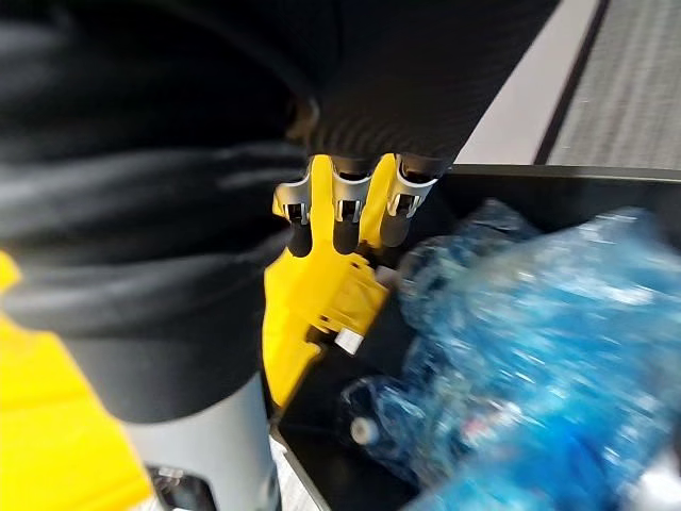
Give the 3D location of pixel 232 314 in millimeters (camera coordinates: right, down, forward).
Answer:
(-18, 8, 58)

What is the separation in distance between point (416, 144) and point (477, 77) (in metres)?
0.02

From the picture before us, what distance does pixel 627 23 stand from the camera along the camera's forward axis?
2.083 feet

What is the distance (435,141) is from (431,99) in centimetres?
1.6

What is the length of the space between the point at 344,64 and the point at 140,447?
8.2 centimetres

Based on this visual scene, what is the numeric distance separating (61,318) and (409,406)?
15.57 inches

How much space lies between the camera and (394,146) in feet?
0.27

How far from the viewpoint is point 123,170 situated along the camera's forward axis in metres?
0.04

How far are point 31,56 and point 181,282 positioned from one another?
3.1 centimetres

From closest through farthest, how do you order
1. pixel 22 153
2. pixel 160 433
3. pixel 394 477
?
pixel 22 153, pixel 160 433, pixel 394 477

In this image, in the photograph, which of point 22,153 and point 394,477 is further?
point 394,477

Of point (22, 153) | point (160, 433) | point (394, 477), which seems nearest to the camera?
point (22, 153)

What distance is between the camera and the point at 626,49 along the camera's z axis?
2.027ft

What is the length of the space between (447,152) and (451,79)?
0.03m

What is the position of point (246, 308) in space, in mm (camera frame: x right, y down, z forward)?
(-16, 7, 60)

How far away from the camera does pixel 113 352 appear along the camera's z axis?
0.172 feet

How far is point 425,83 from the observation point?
64 mm

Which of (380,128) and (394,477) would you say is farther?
(394,477)

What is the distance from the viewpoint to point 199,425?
0.06m

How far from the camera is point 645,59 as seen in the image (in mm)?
586

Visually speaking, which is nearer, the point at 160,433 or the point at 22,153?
the point at 22,153

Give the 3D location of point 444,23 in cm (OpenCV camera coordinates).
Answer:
(1.8, -3.9, 5.1)

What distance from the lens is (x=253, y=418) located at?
74mm
